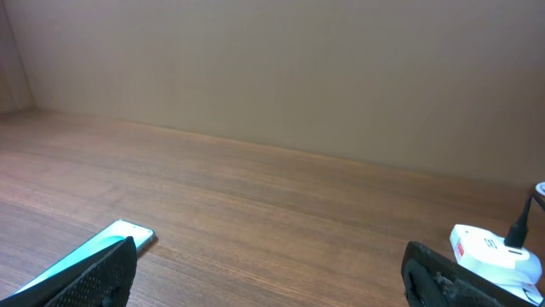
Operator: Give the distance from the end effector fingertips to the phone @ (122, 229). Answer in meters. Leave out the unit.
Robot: 0.343
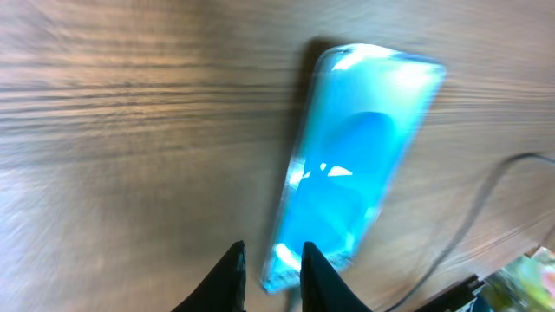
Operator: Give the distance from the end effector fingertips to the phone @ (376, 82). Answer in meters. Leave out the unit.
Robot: 0.081
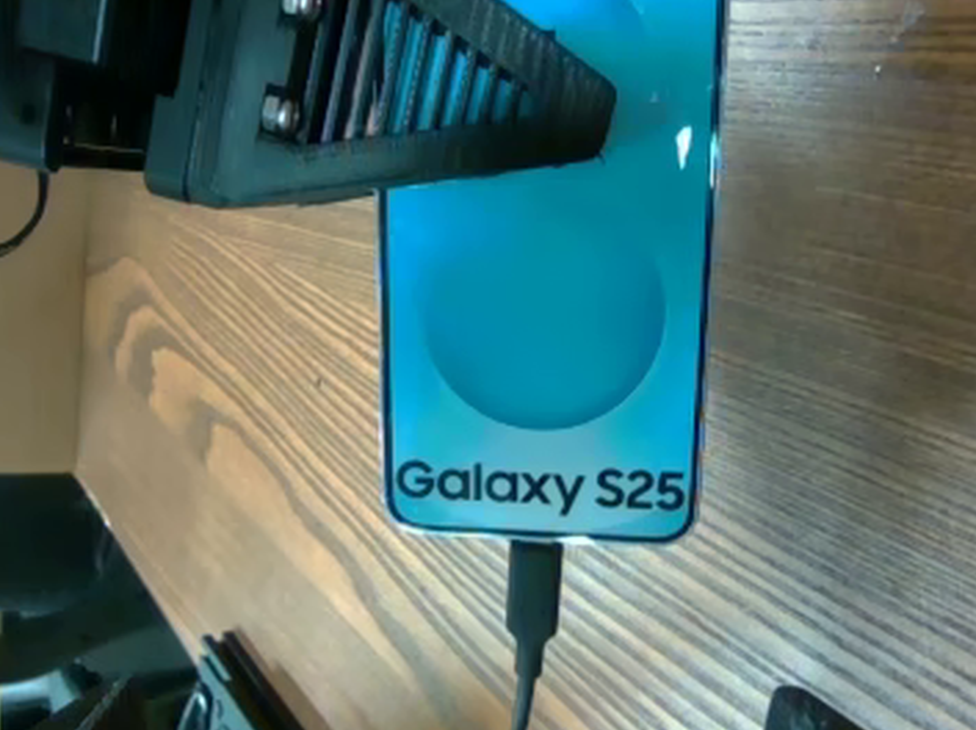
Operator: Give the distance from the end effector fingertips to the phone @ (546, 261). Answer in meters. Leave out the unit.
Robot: 0.112
